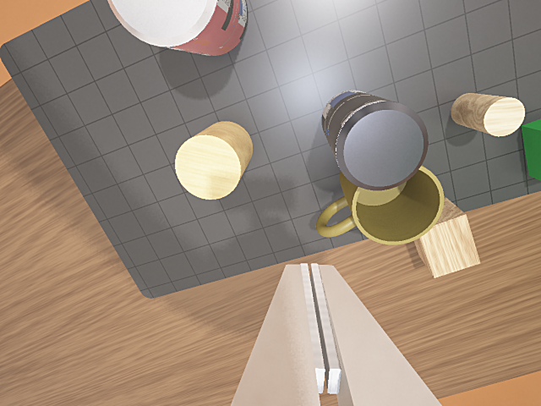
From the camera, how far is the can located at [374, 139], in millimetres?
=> 187mm
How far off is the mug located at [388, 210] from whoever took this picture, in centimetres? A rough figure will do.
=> 32cm
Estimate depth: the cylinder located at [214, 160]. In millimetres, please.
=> 258mm
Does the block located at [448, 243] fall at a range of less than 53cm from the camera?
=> yes
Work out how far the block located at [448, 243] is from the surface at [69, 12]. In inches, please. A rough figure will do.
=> 16in
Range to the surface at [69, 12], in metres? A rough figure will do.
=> 0.30m
